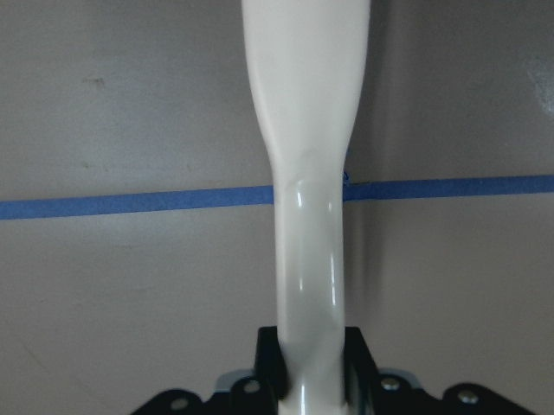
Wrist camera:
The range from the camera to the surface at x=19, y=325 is 22 cm.
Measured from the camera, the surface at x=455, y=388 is 11 cm away.
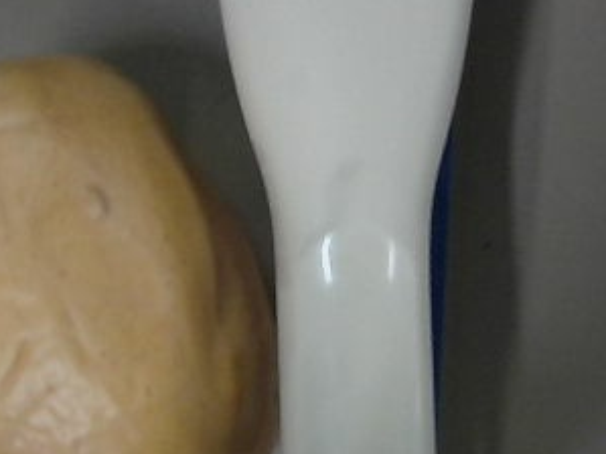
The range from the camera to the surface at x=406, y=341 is 14 cm.
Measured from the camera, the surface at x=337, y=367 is 14 cm away.
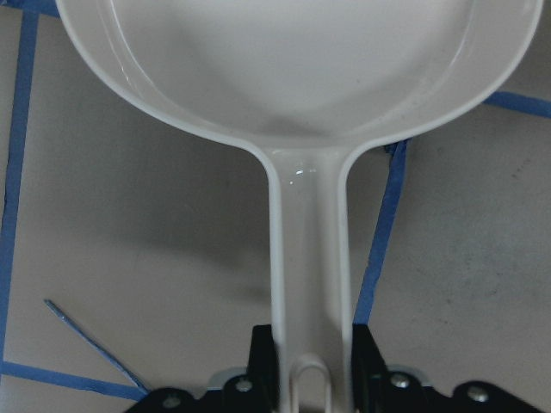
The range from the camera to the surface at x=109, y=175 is 25 cm.
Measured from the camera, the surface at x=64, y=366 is 27 cm away.
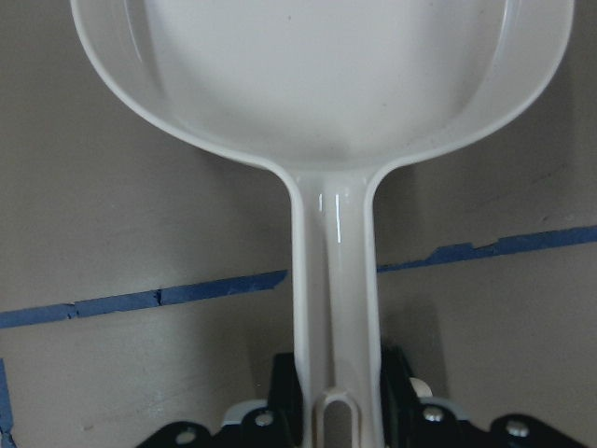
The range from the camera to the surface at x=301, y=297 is 15 cm.
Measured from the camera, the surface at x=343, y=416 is 15 cm away.
